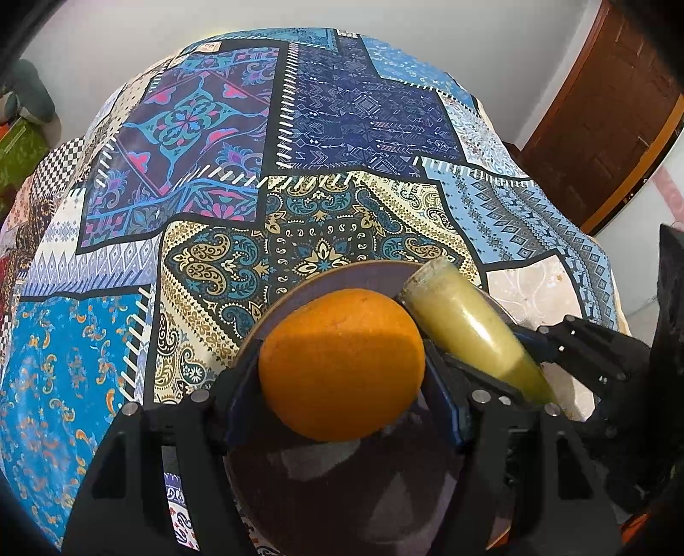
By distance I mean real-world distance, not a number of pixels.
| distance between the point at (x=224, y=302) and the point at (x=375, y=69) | 35.7 cm. |
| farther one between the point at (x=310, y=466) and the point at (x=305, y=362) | The point at (x=310, y=466). |
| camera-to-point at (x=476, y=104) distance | 35.0 cm. |
